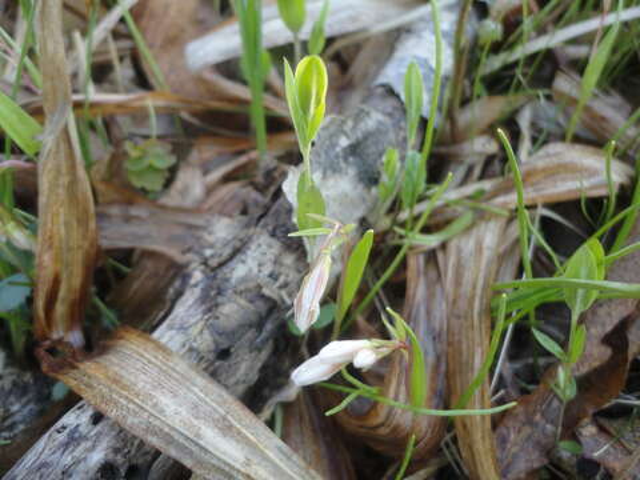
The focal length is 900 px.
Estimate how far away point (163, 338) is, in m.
0.26
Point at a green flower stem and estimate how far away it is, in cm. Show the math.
Pixel: (418, 408)
Edge pixels: (319, 384), (516, 404)
Apparent span = sqrt((516 - 319)^2 + (404 - 384)^2) = 198 px
Real span: about 5.3 cm
Distance from the camera = focal length * real span / apparent span = 900 * 5.3 / 198 = 24.1 cm
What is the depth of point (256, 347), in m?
0.27
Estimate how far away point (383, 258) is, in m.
0.31
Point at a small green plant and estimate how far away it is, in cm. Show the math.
Pixel: (307, 130)
Edge pixels: (307, 56), (308, 228)
Apparent span = sqrt((308 - 307)^2 + (228 - 56)^2) = 172 px
Real span: about 4.4 cm
Distance from the camera = focal length * real span / apparent span = 900 * 4.4 / 172 = 23.0 cm
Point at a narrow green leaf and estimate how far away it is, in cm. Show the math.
Pixel: (354, 274)
Edge pixels: (338, 320), (370, 230)
Apparent span = sqrt((370 - 338)^2 + (320 - 230)^2) = 96 px
Real span: about 2.6 cm
Distance from the camera = focal length * real span / apparent span = 900 * 2.6 / 96 = 24.4 cm
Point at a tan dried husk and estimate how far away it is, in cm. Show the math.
Pixel: (543, 180)
Edge pixels: (399, 215), (628, 167)
Apparent span = sqrt((628 - 399)^2 + (215 - 167)^2) = 234 px
Real span: about 8.0 cm
Distance from the camera = focal length * real span / apparent span = 900 * 8.0 / 234 = 30.8 cm
